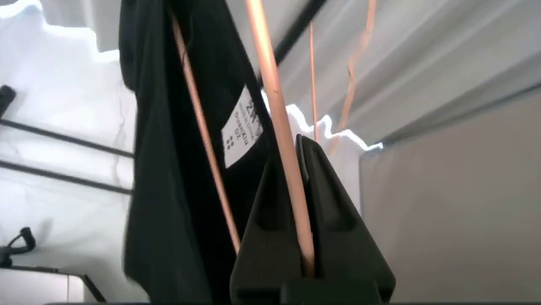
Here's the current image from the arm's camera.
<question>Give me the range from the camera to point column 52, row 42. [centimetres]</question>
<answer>107 centimetres</answer>
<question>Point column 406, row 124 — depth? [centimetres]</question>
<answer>132 centimetres</answer>
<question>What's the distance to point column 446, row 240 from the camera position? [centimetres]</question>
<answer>109 centimetres</answer>
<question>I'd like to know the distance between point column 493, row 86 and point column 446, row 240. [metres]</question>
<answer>0.62 metres</answer>
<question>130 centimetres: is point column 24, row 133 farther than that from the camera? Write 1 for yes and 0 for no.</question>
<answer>0</answer>
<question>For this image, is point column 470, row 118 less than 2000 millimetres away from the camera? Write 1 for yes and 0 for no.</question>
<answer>1</answer>
